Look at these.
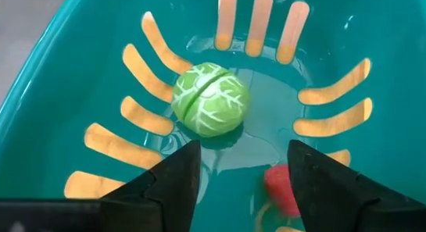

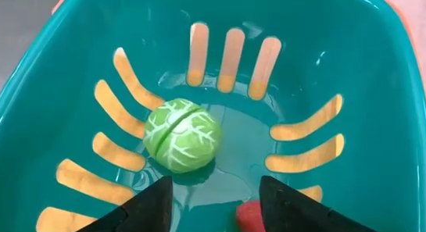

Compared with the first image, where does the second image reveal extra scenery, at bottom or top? top
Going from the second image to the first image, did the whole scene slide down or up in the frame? up
